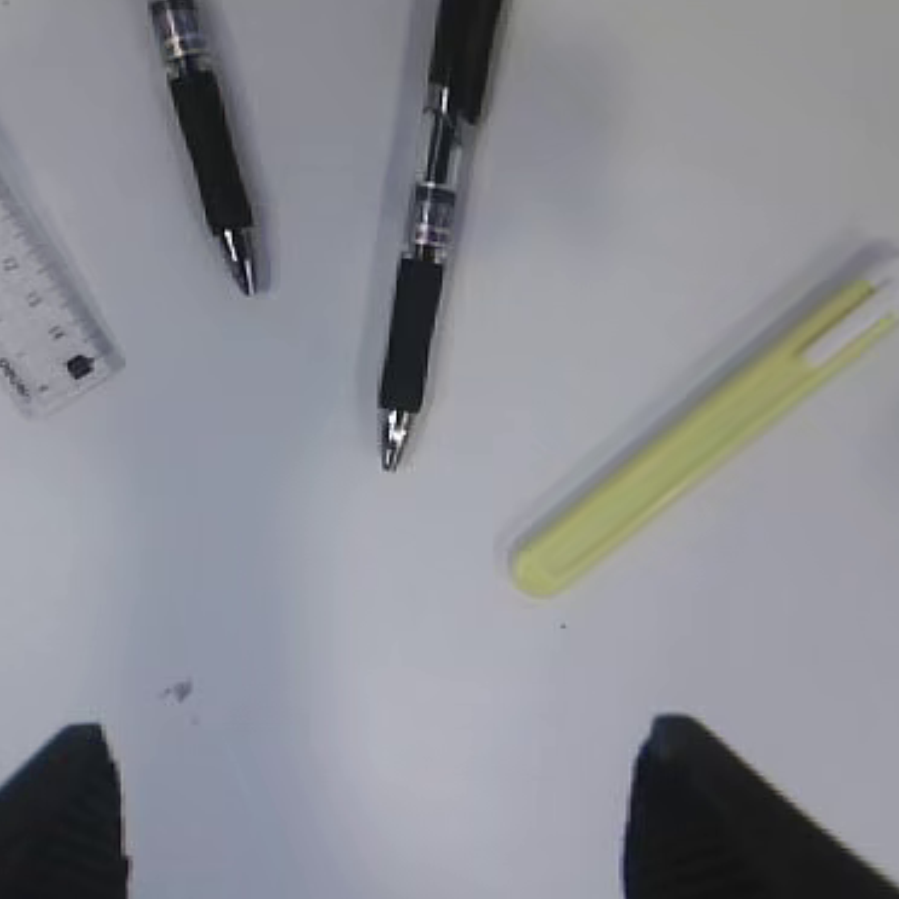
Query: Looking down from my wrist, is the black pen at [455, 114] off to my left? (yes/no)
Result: No.
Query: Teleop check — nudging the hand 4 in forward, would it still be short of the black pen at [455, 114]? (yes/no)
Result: Yes.
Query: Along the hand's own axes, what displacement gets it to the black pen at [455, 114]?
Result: Right by 1.0 in; up by 1.6 in; forward by 8.2 in.
